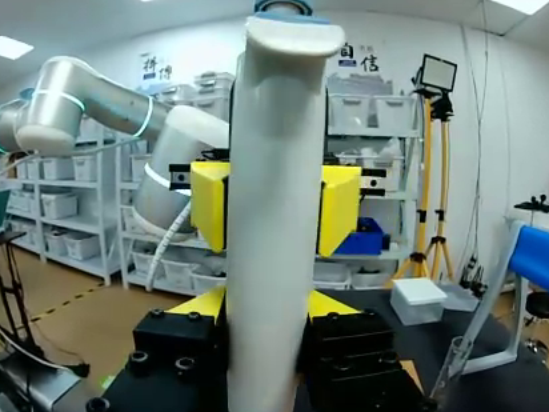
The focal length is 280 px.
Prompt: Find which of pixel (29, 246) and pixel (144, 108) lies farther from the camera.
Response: Pixel (29, 246).

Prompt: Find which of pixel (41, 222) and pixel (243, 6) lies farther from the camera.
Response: Pixel (41, 222).

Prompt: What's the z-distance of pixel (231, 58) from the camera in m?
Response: 2.4 meters.

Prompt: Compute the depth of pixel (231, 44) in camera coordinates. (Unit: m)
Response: 2.3 meters.

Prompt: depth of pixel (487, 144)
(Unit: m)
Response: 2.1 meters.

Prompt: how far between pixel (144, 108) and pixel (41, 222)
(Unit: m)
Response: 3.3 meters.

